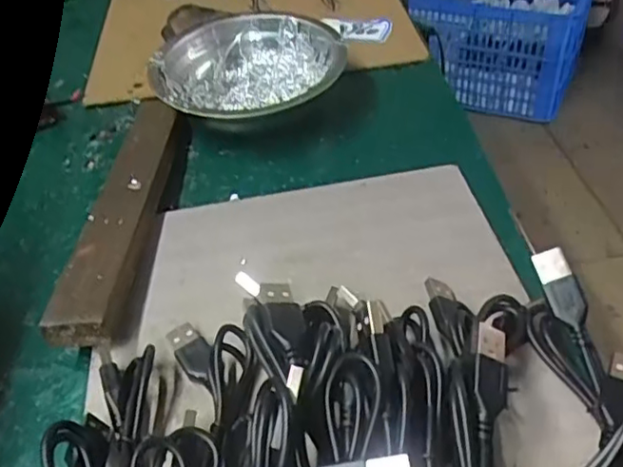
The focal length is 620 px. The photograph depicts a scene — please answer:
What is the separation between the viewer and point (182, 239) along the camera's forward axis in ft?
1.09

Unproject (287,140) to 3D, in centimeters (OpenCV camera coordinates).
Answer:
(-1.5, -5.9, 39.5)

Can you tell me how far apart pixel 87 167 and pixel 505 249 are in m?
0.26

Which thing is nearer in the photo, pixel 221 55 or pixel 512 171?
pixel 221 55

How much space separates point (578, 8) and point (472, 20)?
225 mm

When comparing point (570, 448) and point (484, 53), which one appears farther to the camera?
point (484, 53)

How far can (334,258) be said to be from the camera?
1.021 feet

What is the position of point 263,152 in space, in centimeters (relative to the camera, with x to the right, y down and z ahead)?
(-3.0, -5.1, 39.2)

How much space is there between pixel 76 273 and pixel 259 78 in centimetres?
20.2

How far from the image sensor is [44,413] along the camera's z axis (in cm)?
27.2

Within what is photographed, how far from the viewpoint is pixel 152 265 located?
322 millimetres

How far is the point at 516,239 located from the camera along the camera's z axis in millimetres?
312

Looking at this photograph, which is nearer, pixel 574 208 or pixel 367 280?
pixel 367 280

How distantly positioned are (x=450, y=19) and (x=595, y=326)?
0.59m

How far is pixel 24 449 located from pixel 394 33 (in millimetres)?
356

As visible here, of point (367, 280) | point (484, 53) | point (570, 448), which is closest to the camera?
point (570, 448)

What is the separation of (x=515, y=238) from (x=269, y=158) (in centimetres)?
15.7

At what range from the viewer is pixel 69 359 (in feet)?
0.95

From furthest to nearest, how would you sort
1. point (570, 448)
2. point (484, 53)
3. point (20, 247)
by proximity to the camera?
point (484, 53)
point (20, 247)
point (570, 448)

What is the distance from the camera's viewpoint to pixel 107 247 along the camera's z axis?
0.31 metres

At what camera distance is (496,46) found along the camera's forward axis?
1093mm

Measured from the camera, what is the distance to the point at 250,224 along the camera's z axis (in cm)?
33.2

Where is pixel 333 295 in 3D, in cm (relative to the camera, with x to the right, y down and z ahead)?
(1.0, 2.7, 27.7)
